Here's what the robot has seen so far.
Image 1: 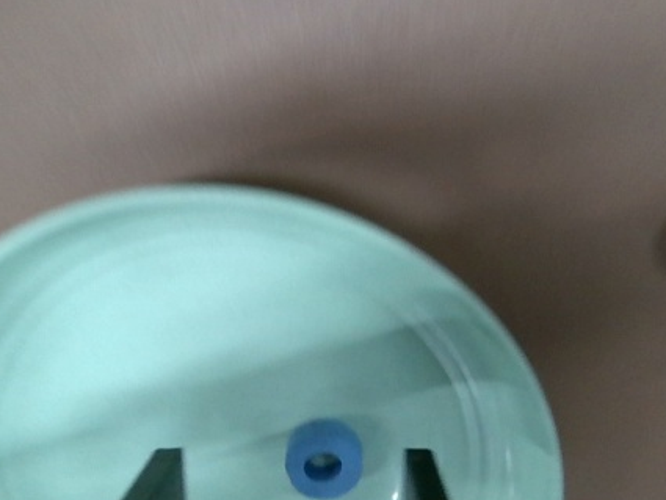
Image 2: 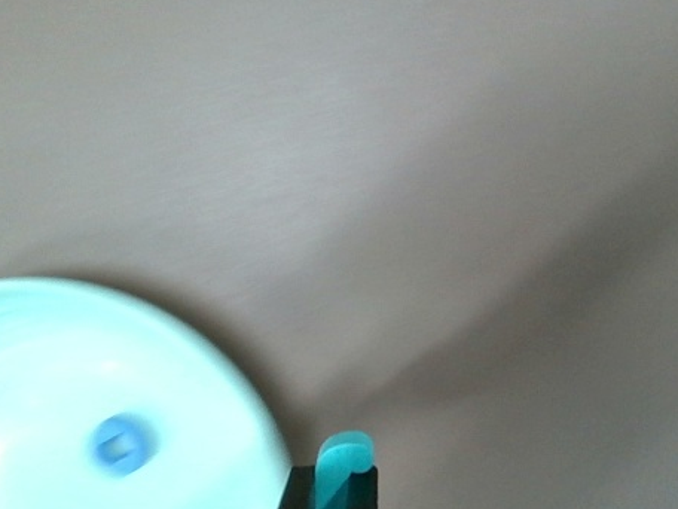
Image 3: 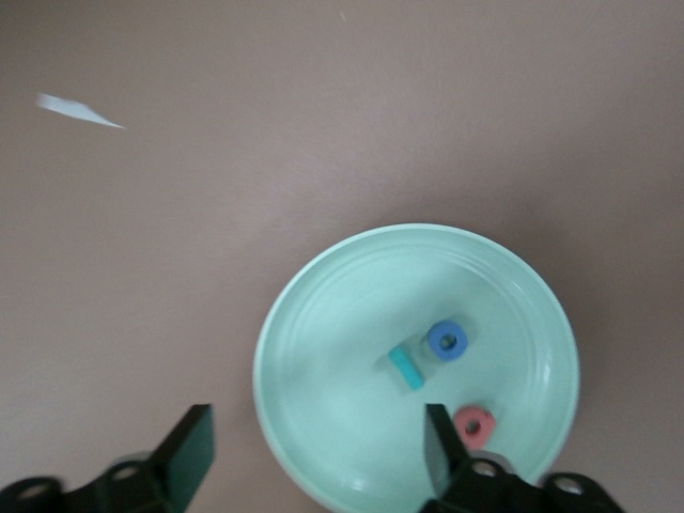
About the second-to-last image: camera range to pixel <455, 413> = 9.5 inches
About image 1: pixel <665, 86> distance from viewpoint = 6.5 inches
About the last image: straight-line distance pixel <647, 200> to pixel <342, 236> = 7.6 inches
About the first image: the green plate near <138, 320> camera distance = 7.0 inches
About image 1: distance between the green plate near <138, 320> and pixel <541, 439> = 4.7 inches
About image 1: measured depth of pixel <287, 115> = 6.6 inches
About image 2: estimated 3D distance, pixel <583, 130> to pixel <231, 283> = 6.1 inches
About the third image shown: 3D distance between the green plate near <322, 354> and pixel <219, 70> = 7.7 inches
